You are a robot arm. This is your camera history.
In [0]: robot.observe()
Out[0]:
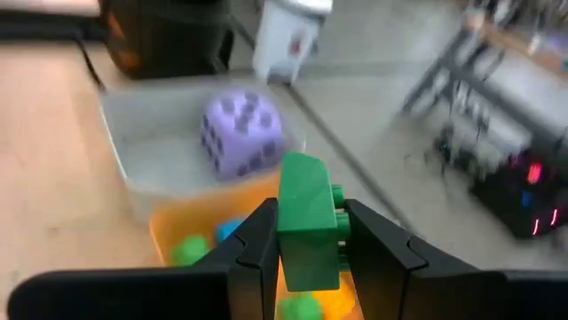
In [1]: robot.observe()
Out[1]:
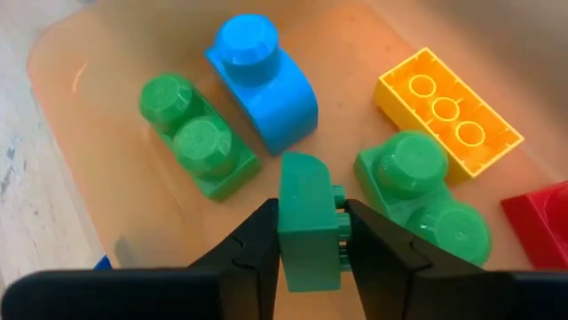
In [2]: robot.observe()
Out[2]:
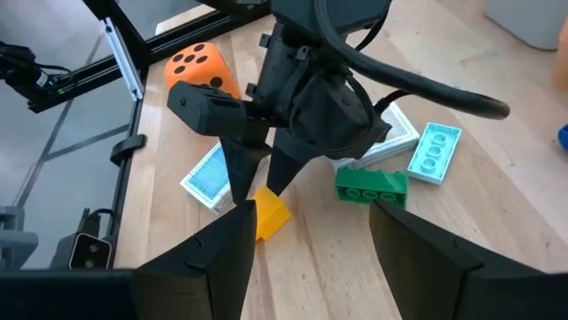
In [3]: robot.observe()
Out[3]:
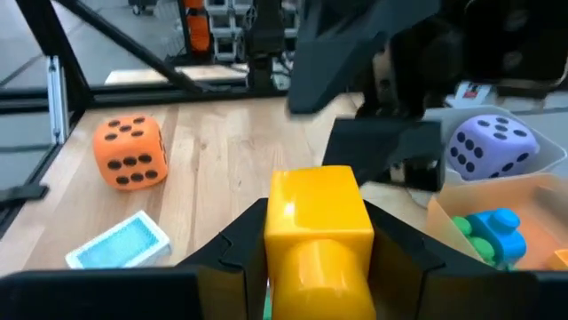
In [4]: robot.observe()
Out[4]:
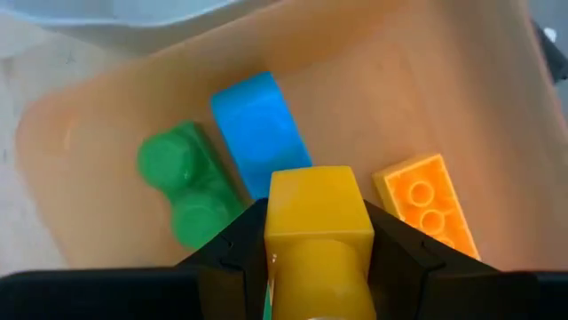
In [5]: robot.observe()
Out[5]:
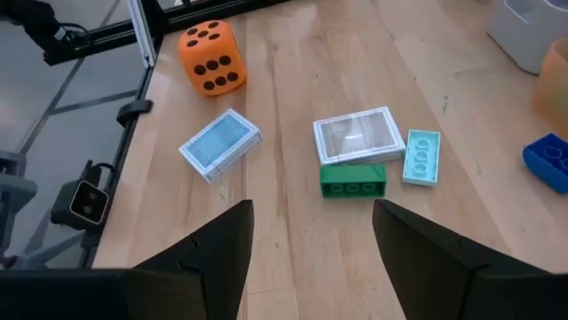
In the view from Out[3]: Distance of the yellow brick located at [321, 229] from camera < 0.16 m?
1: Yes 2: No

1

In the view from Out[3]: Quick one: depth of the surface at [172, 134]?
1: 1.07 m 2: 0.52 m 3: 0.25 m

2

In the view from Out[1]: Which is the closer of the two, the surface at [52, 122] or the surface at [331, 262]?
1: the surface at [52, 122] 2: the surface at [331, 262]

2

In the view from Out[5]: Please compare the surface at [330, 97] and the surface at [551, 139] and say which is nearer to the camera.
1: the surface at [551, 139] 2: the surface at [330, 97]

1

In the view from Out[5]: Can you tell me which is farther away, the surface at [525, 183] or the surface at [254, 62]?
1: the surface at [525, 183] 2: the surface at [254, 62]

2

